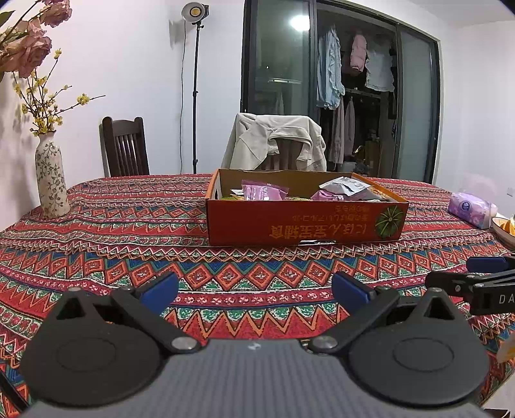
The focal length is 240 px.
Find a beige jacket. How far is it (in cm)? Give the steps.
Location: (254, 135)
Endpoints: (228, 140), (325, 144)
Size in the image = √((325 − 228)² + (144 − 140)²) = 97 px
True size ≈ 55.2 cm
Distance = focal length × true size / size in the image = 240 × 55.2 / 97 = 136.6 cm
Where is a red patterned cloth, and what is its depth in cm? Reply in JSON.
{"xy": [129, 230], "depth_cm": 37.2}
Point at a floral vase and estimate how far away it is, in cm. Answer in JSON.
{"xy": [52, 196], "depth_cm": 38.4}
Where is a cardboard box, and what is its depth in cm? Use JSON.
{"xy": [235, 222], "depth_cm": 32.8}
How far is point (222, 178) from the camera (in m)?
0.529
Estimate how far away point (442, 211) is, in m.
0.525
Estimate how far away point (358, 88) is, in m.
2.834
